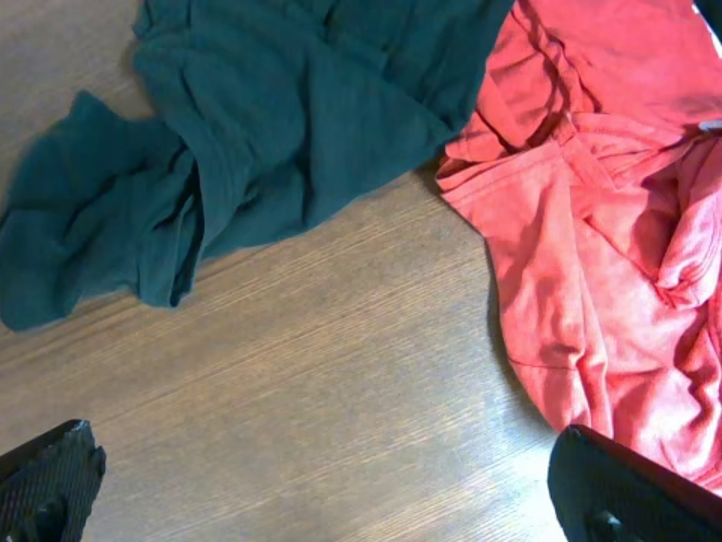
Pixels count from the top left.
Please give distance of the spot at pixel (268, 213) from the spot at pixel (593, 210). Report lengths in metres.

0.238

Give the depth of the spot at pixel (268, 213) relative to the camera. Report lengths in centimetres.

38.2

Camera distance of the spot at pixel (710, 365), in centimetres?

35.1

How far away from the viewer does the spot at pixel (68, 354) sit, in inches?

15.1

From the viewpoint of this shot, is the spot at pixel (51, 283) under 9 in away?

No

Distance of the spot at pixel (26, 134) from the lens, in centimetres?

39.8

